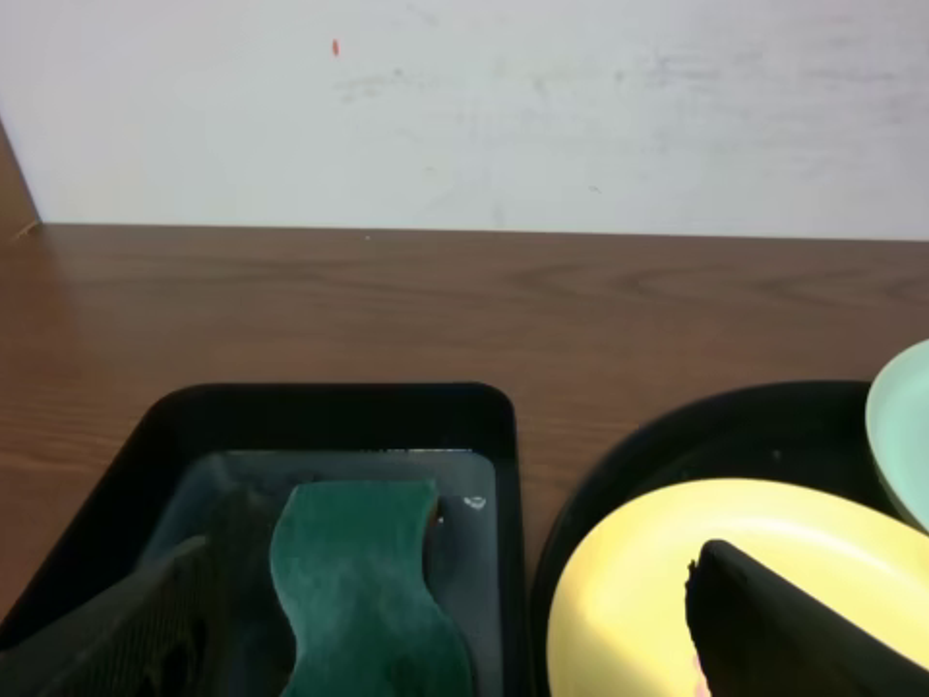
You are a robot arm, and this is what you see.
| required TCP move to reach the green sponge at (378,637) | Left by 1 in; down by 5 in; forward by 3 in. |
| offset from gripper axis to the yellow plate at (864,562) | Right by 7 in; down by 5 in. |
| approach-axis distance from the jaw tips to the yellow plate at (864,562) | 5 in. |
